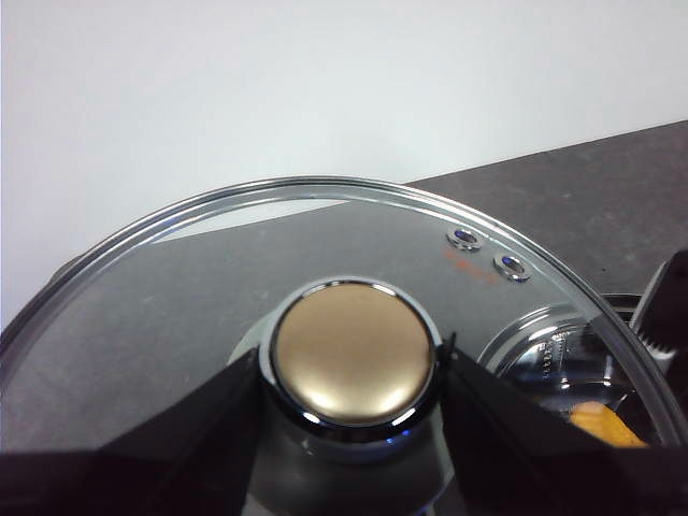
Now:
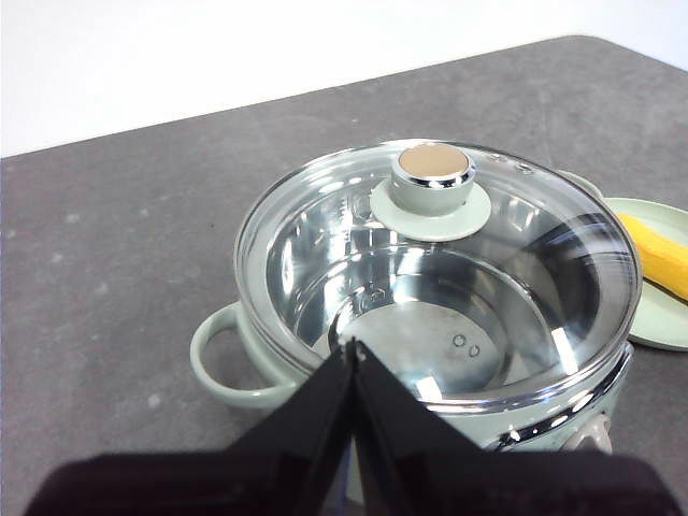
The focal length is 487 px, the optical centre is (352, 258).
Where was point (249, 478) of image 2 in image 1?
on the gripper
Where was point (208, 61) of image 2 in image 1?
[426, 137]
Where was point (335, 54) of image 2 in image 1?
[551, 121]
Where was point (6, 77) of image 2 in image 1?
[268, 160]
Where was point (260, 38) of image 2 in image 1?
[476, 113]
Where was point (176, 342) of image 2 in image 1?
hidden
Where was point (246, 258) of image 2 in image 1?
hidden
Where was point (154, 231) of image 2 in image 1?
hidden
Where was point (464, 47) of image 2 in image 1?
out of view
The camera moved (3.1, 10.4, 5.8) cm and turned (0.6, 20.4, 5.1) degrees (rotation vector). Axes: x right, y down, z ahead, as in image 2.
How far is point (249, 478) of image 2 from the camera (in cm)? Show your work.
In image 1: it moves with the camera, so can't triangulate
Depth ≈ 5.4 cm
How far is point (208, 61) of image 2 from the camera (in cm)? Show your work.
In image 1: (426, 137)
Lens distortion: small
With the camera's turn undone = (426, 137) rotated by (-0.6, -20.4, -5.1) degrees = (240, 143)
Disparity in y = 143 - 61 = 82 px
Pixels from centre = 143 - 258 = -115 px
Depth = (focal length × move down - pixels from centre × move ahead) / disparity = (487 × 10.4 - (-115) × 5.8) / 82 = (5064.8 - (-667)) / 82 = 5731.8 / 82 = 69.9 cm
